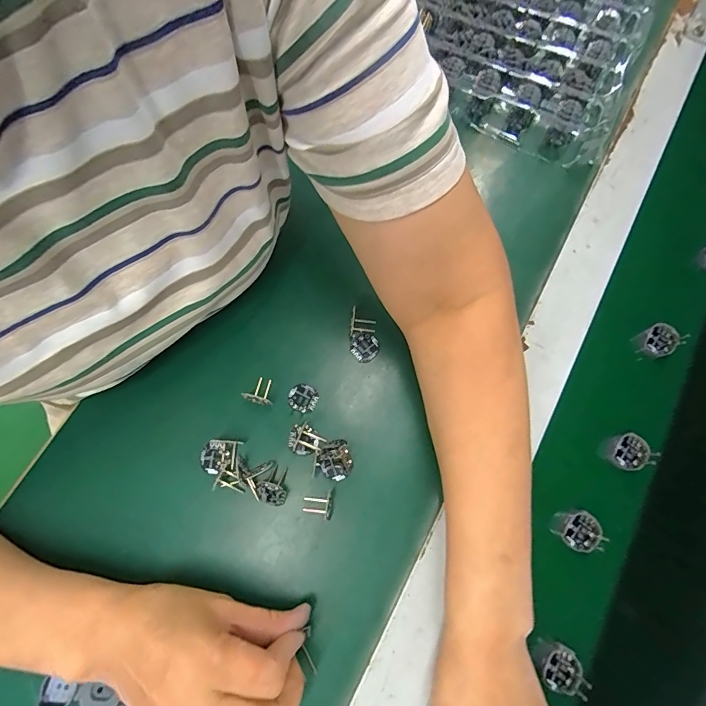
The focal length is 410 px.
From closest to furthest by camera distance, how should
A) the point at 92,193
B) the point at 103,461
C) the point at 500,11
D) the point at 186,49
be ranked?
the point at 186,49
the point at 92,193
the point at 103,461
the point at 500,11

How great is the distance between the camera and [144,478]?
31.6 cm

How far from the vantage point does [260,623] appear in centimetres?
26.3

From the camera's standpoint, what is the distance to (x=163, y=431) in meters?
0.33

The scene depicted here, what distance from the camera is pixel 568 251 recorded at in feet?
1.25

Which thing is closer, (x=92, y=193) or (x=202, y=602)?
(x=92, y=193)

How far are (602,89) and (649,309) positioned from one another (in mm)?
231

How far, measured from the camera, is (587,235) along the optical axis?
381mm

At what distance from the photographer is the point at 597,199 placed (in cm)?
39.5

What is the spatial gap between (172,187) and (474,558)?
275mm

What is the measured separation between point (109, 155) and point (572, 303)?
1.157 feet

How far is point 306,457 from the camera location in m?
0.33

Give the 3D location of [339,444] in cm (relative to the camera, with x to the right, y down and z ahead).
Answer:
(-1.1, 7.2, 32.3)

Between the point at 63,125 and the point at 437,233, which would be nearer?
the point at 63,125

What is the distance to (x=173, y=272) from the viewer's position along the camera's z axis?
0.855ft

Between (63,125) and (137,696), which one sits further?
(137,696)

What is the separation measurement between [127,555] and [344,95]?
12.89 inches

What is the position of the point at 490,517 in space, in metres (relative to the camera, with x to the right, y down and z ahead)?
(0.084, 0.101, 0.250)

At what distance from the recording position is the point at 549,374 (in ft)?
1.14

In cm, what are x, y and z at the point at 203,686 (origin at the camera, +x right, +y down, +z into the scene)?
(-7.8, 17.5, 21.5)

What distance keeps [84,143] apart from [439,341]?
0.702 feet

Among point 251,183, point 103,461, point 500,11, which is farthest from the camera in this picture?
point 500,11

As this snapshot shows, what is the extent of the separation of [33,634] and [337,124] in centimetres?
33.7
